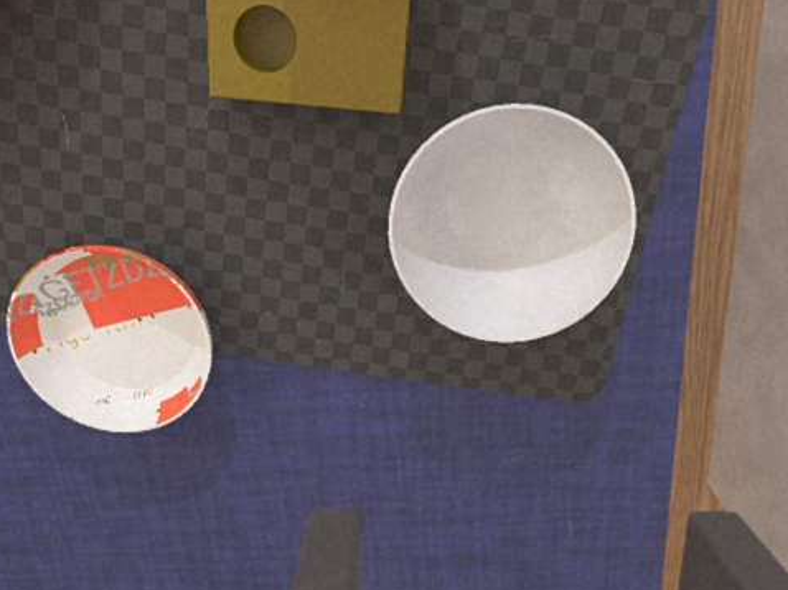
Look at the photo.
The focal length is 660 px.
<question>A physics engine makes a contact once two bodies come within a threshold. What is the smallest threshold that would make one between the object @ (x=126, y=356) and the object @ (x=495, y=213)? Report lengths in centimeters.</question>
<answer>roughly 9.1 cm</answer>
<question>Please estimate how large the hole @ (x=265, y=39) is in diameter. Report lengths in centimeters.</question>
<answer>roughly 2.4 cm</answer>
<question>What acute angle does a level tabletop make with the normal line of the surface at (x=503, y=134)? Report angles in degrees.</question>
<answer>roughly 39°</answer>
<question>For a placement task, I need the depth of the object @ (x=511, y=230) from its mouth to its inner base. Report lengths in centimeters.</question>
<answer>roughly 3.7 cm</answer>
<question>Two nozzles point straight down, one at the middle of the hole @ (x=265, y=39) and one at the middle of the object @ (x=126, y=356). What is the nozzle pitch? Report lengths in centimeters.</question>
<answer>roughly 14.7 cm</answer>
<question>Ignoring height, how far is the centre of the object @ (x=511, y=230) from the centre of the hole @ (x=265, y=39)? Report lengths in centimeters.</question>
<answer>roughly 11.4 cm</answer>
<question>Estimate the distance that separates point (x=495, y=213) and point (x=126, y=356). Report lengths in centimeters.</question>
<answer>roughly 18.3 cm</answer>
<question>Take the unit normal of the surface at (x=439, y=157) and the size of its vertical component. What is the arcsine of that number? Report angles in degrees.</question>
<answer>roughly 34°</answer>
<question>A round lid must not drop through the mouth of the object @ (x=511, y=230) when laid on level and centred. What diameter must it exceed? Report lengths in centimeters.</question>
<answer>roughly 8.9 cm</answer>
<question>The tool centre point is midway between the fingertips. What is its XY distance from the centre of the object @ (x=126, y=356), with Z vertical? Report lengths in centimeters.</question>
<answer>roughly 16.0 cm</answer>
